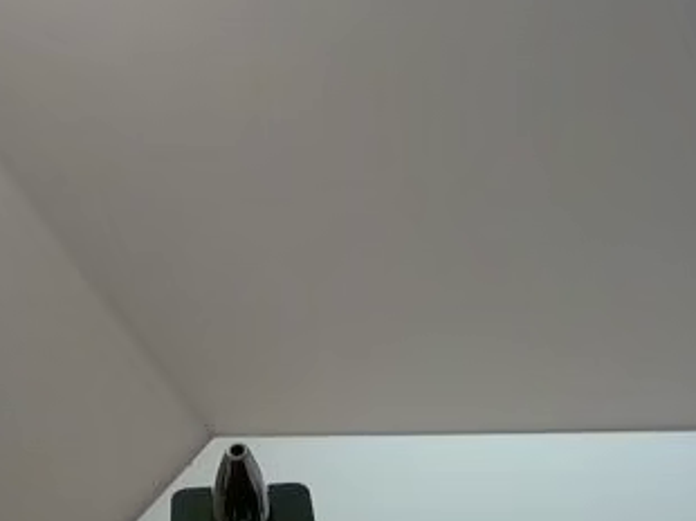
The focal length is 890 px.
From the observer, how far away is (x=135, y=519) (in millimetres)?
934

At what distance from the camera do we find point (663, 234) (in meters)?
0.533

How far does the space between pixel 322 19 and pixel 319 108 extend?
0.233 ft

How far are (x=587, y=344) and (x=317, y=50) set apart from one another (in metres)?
0.269

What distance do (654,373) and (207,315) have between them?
1.432 feet

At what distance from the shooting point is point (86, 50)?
0.690 meters

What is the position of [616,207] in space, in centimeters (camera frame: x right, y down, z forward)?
(15.3, -3.1, 53.7)

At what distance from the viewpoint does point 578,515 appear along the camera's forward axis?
1.952 feet

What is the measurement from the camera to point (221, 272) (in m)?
0.814

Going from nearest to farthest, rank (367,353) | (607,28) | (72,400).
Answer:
(607,28) < (367,353) < (72,400)

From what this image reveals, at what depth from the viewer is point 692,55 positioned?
17.75 inches

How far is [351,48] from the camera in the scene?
55.6 cm

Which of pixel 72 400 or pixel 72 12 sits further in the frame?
pixel 72 400

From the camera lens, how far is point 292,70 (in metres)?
0.593

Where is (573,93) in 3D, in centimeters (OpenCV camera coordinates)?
(12.0, -9.1, 50.0)

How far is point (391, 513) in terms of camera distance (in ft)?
2.330

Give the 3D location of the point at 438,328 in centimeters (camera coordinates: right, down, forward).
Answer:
(6.8, 5.3, 70.2)

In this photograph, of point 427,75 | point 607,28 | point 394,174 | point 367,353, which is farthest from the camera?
point 367,353

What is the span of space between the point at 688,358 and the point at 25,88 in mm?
582

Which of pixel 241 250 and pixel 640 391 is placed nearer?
pixel 640 391

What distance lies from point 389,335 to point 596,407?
0.167 m

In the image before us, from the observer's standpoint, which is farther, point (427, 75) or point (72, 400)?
point (72, 400)

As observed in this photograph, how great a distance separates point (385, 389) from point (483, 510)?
176 mm
